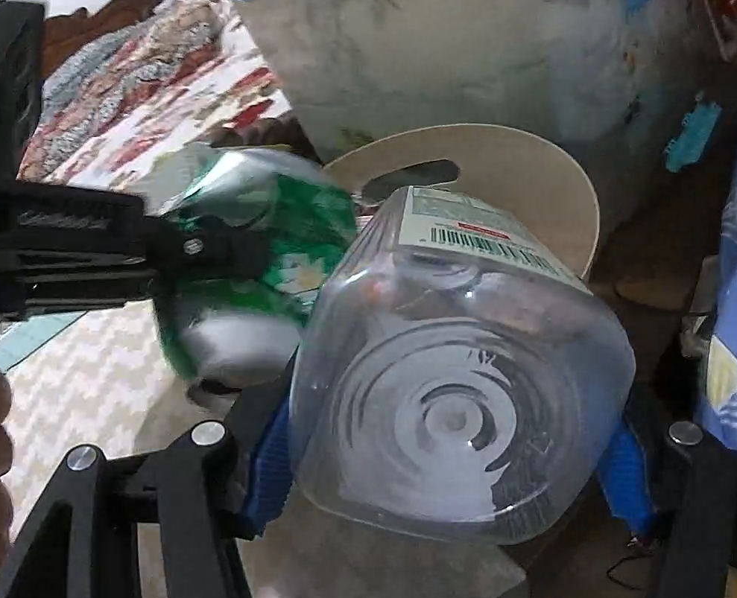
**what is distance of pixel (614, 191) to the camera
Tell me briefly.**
39.5 cm from the camera.

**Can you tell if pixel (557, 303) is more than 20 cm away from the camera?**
No

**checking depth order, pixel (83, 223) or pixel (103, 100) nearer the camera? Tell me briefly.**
I'd say pixel (83, 223).

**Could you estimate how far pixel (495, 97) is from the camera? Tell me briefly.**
29.9 cm from the camera.

